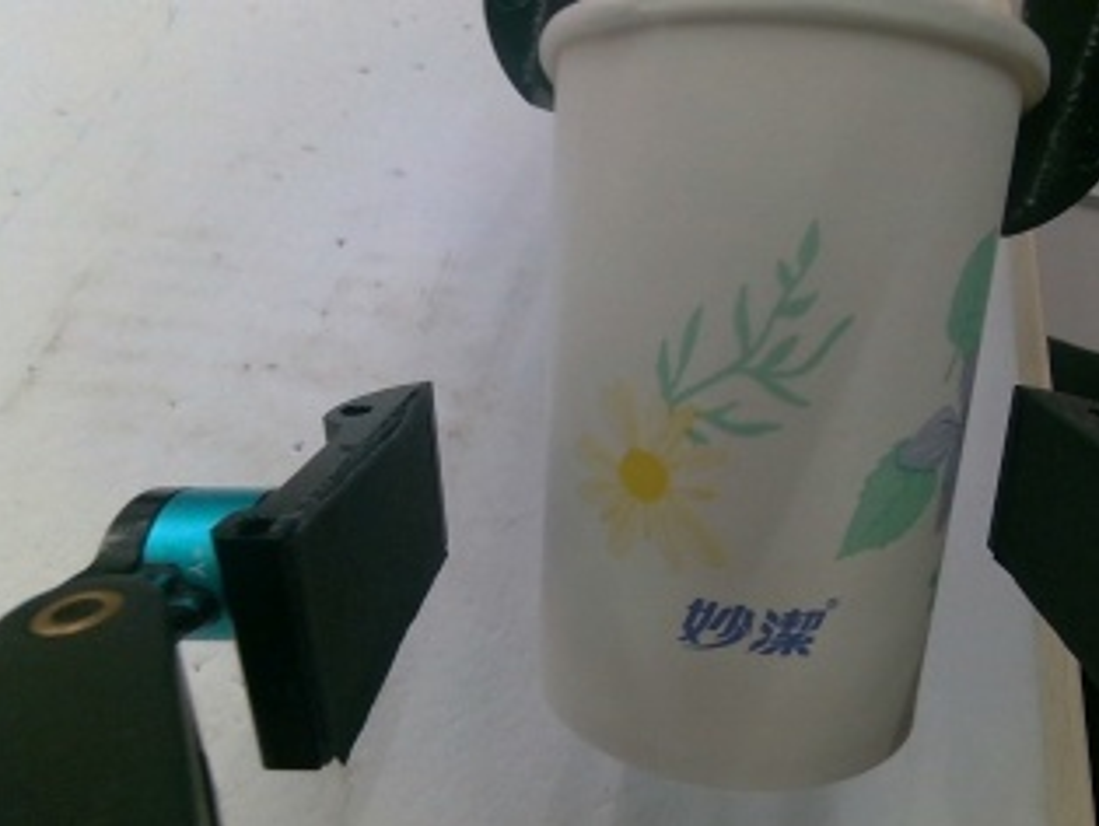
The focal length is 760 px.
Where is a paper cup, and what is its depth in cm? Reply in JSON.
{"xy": [789, 131], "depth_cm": 6.7}
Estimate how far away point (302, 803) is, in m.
0.15
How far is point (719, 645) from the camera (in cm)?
7.7
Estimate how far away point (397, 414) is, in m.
0.10
